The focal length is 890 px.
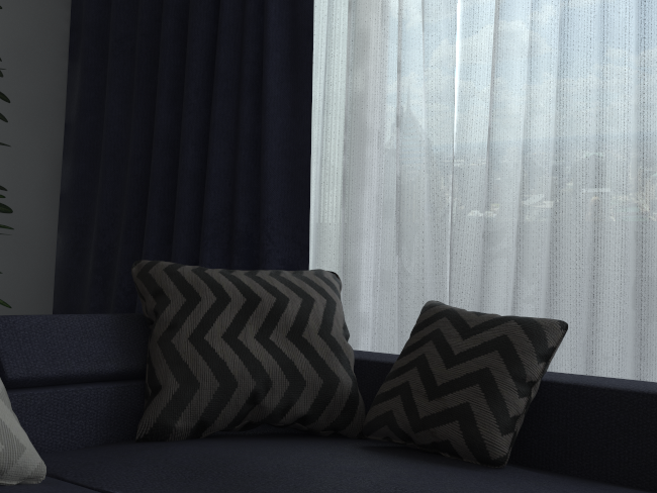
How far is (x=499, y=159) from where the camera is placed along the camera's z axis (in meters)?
2.87

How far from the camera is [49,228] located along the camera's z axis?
4338mm

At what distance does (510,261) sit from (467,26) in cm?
81

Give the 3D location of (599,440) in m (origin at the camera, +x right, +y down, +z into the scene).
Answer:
(0.60, 0.43, 1.97)

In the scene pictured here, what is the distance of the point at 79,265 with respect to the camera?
4.27m

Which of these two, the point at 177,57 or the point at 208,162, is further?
the point at 177,57

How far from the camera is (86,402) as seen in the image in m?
2.11

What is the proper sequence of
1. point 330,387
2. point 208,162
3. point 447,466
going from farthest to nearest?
point 208,162, point 330,387, point 447,466

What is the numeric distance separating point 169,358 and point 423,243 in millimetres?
1202

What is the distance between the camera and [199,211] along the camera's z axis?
12.3 ft

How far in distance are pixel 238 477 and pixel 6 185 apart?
284 centimetres

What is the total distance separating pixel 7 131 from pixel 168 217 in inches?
37.0

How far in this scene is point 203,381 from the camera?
2149mm

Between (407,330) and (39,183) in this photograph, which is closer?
(407,330)

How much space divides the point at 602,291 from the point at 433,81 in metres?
0.95

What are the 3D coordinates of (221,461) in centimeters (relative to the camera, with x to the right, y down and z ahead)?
(-22, 44, 186)

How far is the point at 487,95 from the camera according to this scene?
299 centimetres

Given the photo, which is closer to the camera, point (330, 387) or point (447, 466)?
point (447, 466)

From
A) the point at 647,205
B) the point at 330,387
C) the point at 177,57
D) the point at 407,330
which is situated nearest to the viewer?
the point at 330,387

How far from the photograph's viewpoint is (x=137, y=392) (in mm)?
2225

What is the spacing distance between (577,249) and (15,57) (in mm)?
2811

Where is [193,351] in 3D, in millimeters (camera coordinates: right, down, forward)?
(-327, 253, 2190)

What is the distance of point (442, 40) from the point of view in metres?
3.09
